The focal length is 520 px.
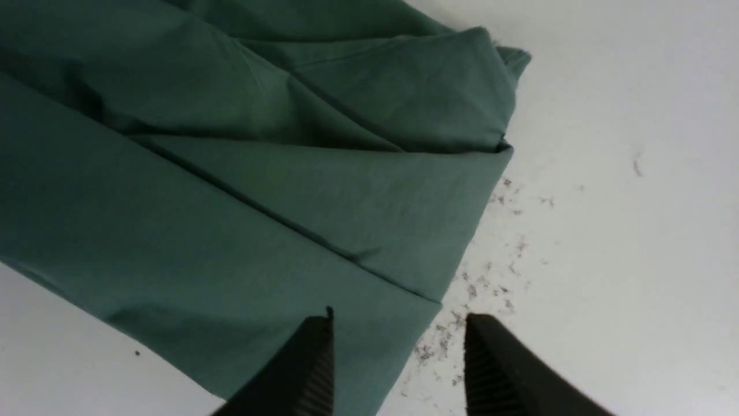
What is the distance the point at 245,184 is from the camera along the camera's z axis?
0.876 feet

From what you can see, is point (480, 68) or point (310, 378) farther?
point (480, 68)

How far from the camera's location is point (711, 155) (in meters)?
0.271

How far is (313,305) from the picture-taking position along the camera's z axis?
26.6 centimetres

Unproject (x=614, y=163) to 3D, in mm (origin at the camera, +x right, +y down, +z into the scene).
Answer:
(122, -28, 275)

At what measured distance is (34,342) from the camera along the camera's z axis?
29.7 centimetres

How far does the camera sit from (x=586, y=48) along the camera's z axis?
0.278 m

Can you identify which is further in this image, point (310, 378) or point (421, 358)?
point (421, 358)

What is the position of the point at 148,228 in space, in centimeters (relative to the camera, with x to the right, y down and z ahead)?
(-11.4, 0.5, 25.8)

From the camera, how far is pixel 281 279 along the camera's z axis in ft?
0.862

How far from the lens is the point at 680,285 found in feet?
0.887

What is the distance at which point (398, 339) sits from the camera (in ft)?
0.905

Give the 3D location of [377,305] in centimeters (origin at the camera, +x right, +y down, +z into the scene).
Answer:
(-0.2, 4.6, 27.3)

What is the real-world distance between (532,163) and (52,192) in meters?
0.244

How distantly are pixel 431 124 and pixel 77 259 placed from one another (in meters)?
0.188

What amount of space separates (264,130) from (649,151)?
202 mm

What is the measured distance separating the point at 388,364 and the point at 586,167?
14.7cm

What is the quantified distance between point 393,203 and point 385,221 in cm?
1.0

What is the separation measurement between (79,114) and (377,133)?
0.505ft

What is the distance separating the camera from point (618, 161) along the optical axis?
274 mm
